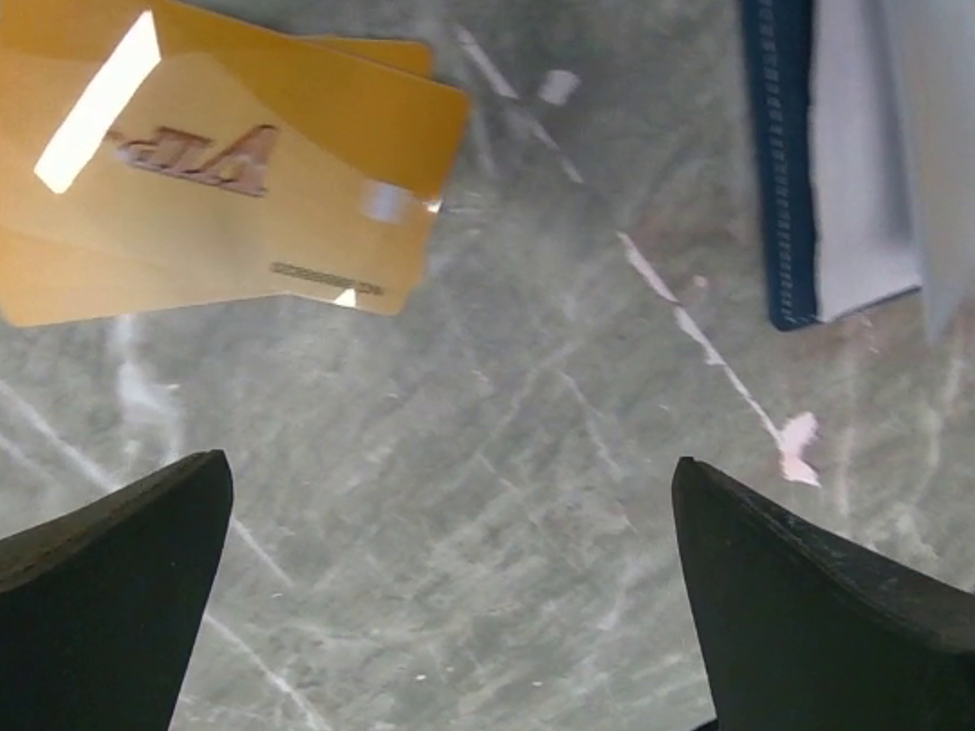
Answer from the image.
**Measured only along the gripper's pointing direction, how far away from the fingertips is the gold card @ (x=219, y=150)?**
Around 2.0 inches to go.

**Estimate the left/right move needed to align the gripper with the gold card @ (x=219, y=150).**
About 1.8 inches left.

